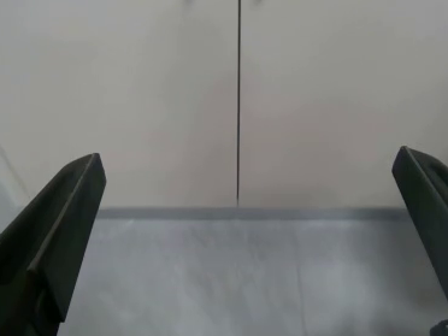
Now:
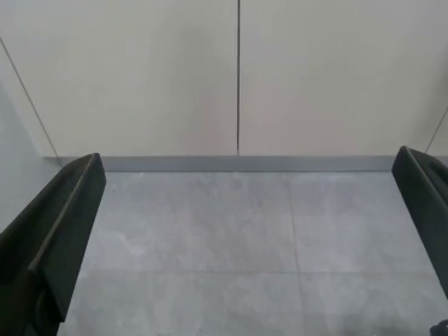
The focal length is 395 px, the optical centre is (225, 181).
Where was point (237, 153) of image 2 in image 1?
[237, 204]
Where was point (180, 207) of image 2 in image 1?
[173, 261]
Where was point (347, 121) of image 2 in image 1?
[361, 174]
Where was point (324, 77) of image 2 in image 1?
[337, 131]
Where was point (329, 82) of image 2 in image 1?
[342, 136]
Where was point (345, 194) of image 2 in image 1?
[356, 246]
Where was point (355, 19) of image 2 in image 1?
[376, 72]
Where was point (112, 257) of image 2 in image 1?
[96, 323]
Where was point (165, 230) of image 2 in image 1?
[156, 289]
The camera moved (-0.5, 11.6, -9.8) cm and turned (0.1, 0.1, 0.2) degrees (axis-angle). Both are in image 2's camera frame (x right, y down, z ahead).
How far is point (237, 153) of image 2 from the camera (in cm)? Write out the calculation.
Match in image 1: (237, 204)
Lens distortion: small
Corrected for the turn = (237, 204) rotated by (-0.1, -0.1, -0.2) degrees = (236, 205)
Parallax in y = 205 - 153 = 52 px
Pixels from centre = 205 - 181 = 24 px
Depth = (focal length * move down - pixels from centre * move ahead) / parallax = (395 * 11.6 - 24 * (-9.8)) / 52 = (4582 - (-235.2)) / 52 = 4817.2 / 52 = 92.6 cm
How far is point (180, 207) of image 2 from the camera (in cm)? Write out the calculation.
Match in image 1: (173, 261)
Lens distortion: small
Corrected for the turn = (173, 261) rotated by (-0.1, -0.1, -0.2) degrees = (173, 262)
Parallax in y = 262 - 207 = 55 px
Pixels from centre = 262 - 181 = 81 px
Depth = (focal length * move down - pixels from centre * move ahead) / parallax = (395 * 11.6 - 81 * (-9.8)) / 55 = (4582 - (-793.8)) / 55 = 5375.8 / 55 = 97.7 cm
